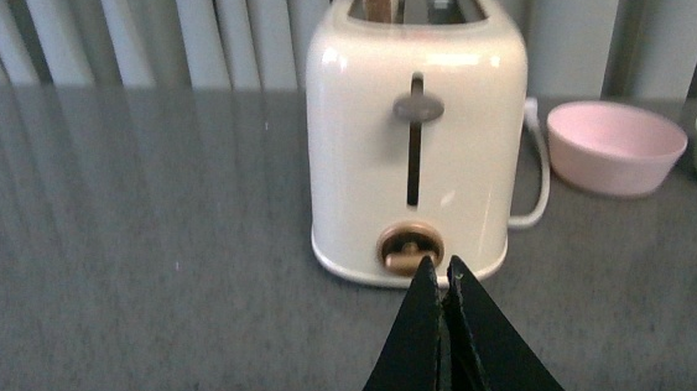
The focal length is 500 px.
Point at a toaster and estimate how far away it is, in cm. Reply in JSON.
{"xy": [415, 99], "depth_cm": 22.9}
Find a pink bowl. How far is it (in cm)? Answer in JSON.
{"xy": [629, 145], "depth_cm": 47.4}
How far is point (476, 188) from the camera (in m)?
0.274
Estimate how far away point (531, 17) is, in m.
0.596
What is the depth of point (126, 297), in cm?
30.7
